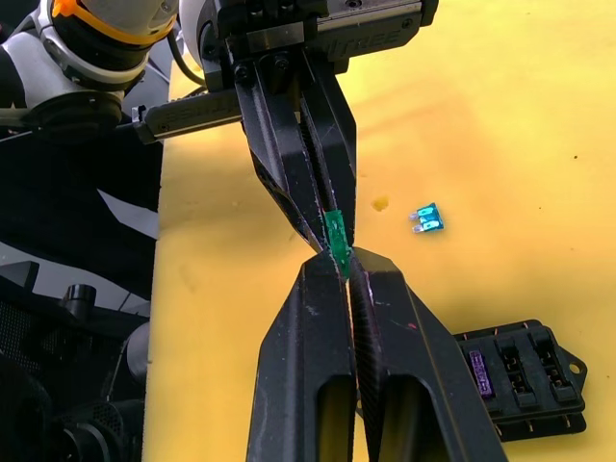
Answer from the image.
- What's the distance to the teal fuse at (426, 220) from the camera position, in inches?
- Somewhere near 9.2in.
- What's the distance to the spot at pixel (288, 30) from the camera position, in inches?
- Somewhere near 4.7in.
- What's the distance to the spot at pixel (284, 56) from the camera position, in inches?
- Somewhere near 4.9in.
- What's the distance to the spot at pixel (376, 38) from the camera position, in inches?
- Somewhere near 5.2in.
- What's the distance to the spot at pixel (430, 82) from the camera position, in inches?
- Somewhere near 11.7in.
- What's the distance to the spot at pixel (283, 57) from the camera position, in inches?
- Somewhere near 4.9in.
